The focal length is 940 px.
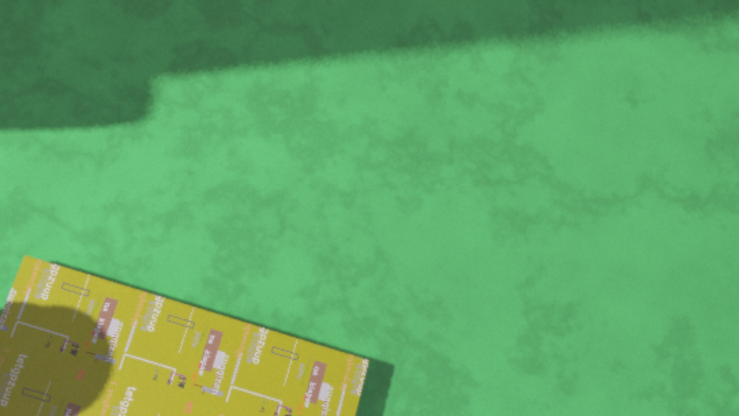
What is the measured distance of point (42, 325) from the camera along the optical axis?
52.3 cm

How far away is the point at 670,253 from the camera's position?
25.39 inches

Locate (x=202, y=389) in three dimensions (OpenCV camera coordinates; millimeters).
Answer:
(-96, 104, 530)

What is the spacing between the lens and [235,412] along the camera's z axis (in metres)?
0.530

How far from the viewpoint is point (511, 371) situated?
1.941ft

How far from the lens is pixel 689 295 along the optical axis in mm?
637

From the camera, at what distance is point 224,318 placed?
547 mm

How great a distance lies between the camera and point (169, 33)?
62.2 centimetres

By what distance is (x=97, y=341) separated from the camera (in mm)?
526

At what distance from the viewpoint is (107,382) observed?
0.520 m
